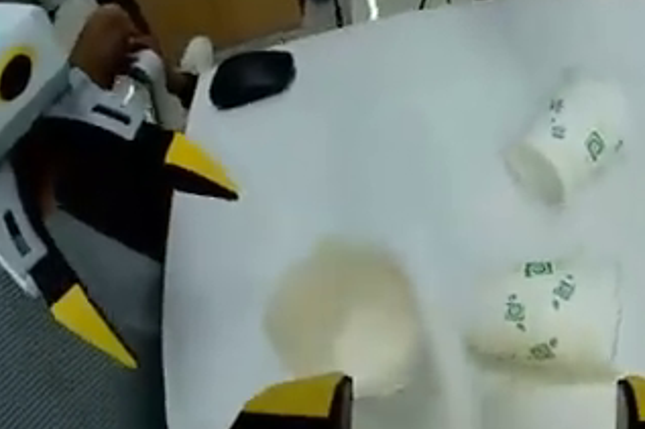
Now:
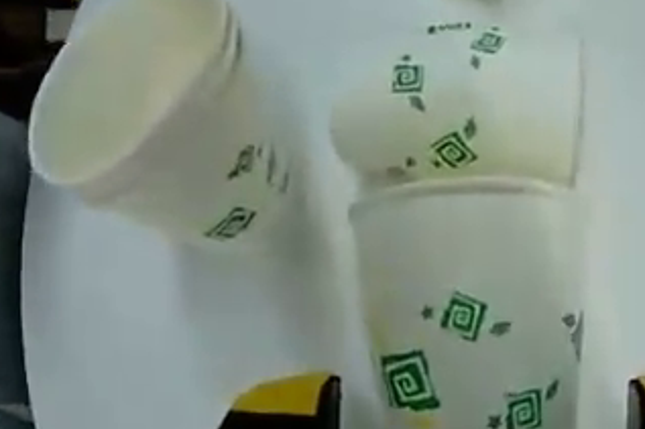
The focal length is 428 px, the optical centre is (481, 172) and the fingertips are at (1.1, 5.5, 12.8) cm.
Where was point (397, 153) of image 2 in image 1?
[506, 351]
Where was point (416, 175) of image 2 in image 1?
[516, 363]
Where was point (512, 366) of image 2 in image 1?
out of view
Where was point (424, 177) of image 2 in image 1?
[520, 363]
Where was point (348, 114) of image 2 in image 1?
[477, 332]
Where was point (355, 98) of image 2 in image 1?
[481, 323]
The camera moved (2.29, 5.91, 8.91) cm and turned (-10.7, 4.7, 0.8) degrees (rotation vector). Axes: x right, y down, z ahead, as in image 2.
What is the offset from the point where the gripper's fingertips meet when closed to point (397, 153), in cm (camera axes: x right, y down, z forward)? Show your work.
Match in image 1: (506, 351)
Lens distortion: too large to triangulate
Depth by eye ≈ 13.7 cm
Right of the camera = (x - centre x) * depth / focal length = (397 - 481) * 13.7 / 428 = -2.7 cm
Down from the camera = (y - centre y) * depth / focal length = (153 - 172) * 13.7 / 428 = -0.6 cm
Offset = (right, down, depth) - fingertips = (-2.7, -0.6, 13.7) - (1.1, 5.5, 12.8) = (-3.8, -6.1, 0.9) cm
If I closed now, would that point be between the fingertips? no
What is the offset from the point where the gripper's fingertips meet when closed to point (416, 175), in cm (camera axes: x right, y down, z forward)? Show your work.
Match in image 1: (516, 363)
Lens distortion: too large to triangulate
Depth by eye ≈ 14.2 cm
Right of the camera = (x - centre x) * depth / focal length = (416 - 481) * 14.2 / 428 = -2.2 cm
Down from the camera = (y - centre y) * depth / focal length = (175 - 172) * 14.2 / 428 = 0.1 cm
Offset = (right, down, depth) - fingertips = (-2.2, 0.1, 14.2) - (1.1, 5.5, 12.8) = (-3.3, -5.4, 1.4) cm
If I closed now, would that point be between the fingertips? no
